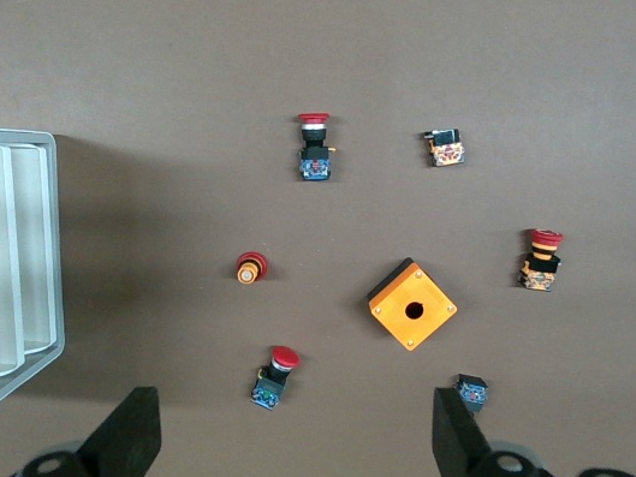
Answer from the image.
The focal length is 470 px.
How far off is the surface at 179,129 from whoever took this picture? 23 inches
How far off is the surface at 563,459 from whoever took this picture? 26 inches
How far off is the surface at 594,392 from whoever took this picture? 25 inches
How far off is the surface at 416,405 from whoever took this picture? 25 inches
